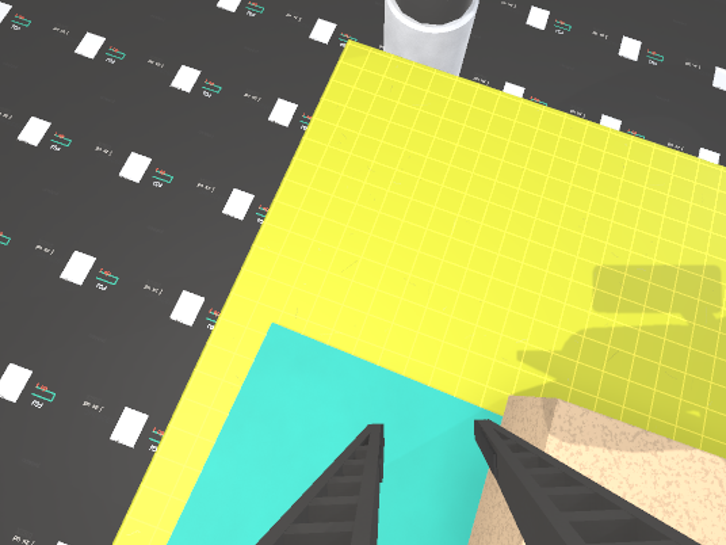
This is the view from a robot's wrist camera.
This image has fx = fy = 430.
A string stretched from the spot at pixel (256, 174) to the box at (687, 498) would measure 1306mm.
The range from the camera to the box at (687, 498) is 223mm.
From the viewpoint of this photo, the spot at pixel (637, 34) is 1456mm away.
Judging by eye, the spot at pixel (553, 128) is 392mm from the camera.
The Euclidean distance from the spot at pixel (549, 199) to the spot at pixel (102, 541) measures 1310mm.
Between the spot at pixel (179, 119) and the spot at pixel (546, 361), the one lying at greater depth is the spot at pixel (179, 119).
The distance of the spot at pixel (553, 128) from the spot at pixel (546, 361) is about 216mm.
